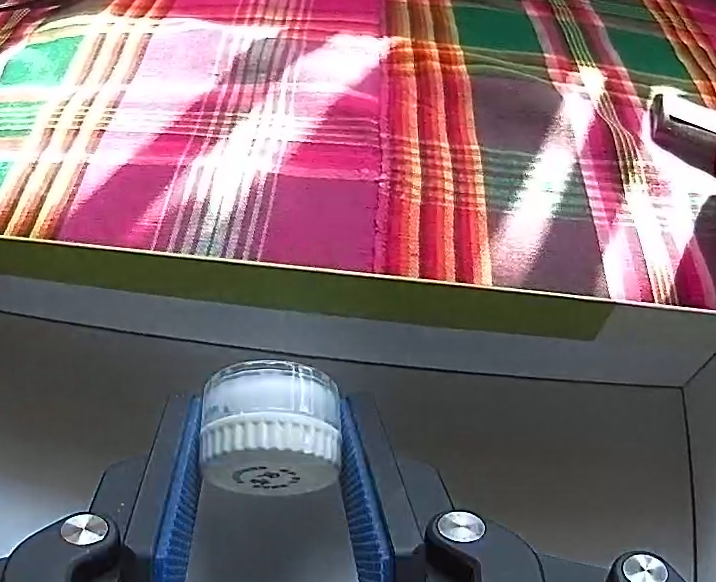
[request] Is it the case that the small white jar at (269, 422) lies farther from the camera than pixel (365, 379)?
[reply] No.
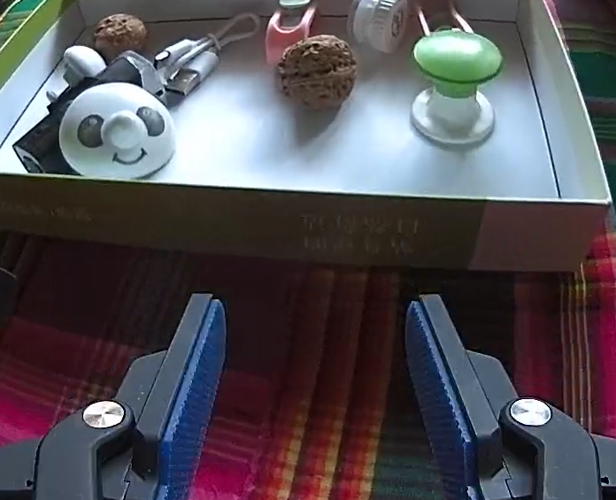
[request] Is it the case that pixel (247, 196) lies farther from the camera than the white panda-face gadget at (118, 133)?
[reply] No.
